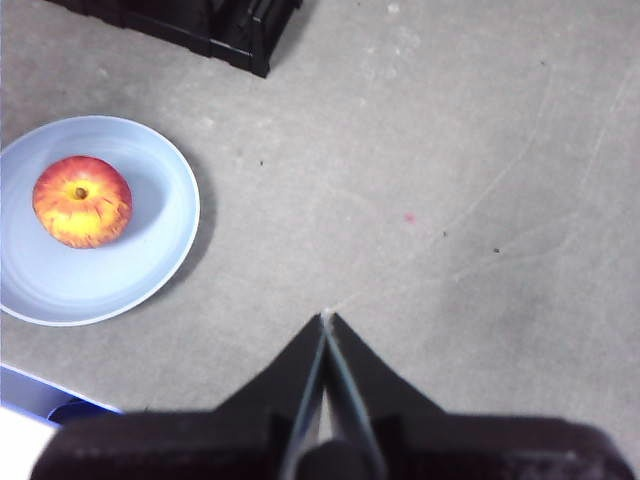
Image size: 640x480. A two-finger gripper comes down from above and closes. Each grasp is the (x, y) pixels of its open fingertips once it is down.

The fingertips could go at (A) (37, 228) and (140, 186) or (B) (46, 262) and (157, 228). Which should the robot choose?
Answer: A

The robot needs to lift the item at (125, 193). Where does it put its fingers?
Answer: [[44, 242], [132, 172]]

